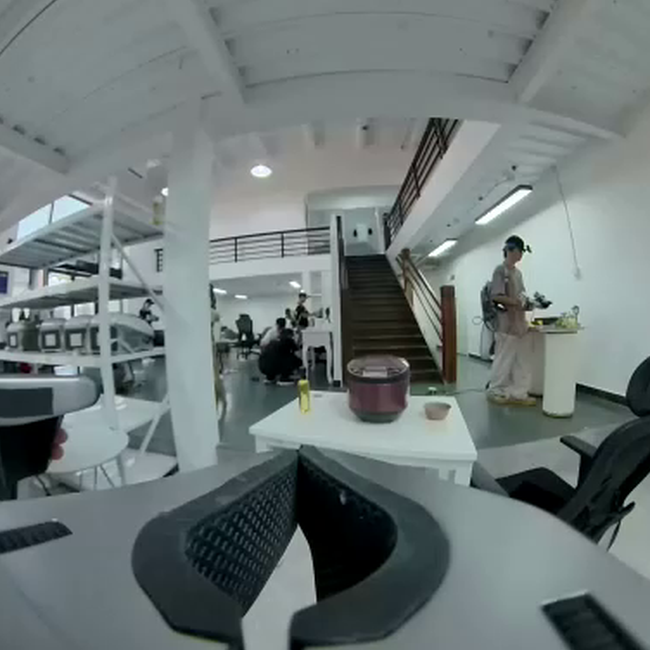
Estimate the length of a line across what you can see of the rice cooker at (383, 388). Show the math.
Actual size ~ 22.8 cm
Opposite edges: (348, 388), (408, 388)
Apparent size = 408 - 348 = 60 px
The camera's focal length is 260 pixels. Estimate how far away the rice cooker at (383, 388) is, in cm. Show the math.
Distance = focal length * actual size / apparent size = 260 * 22.8 / 60 = 98.8 cm
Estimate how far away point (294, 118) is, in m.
1.611
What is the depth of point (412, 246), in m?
4.990
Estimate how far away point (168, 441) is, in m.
1.939
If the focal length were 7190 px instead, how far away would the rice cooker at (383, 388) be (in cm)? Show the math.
Distance = focal length * actual size / apparent size = 7190 * 22.8 / 60 = 2732.2 cm
